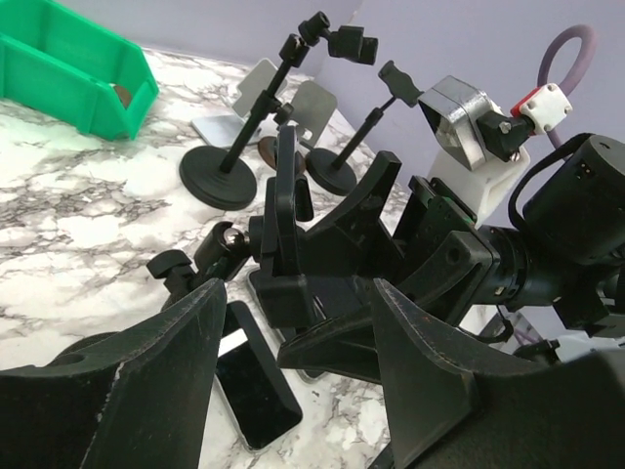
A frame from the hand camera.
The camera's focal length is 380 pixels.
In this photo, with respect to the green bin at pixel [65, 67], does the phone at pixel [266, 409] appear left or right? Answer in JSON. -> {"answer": "right"}
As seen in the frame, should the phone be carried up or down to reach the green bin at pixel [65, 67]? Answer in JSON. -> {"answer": "up"}
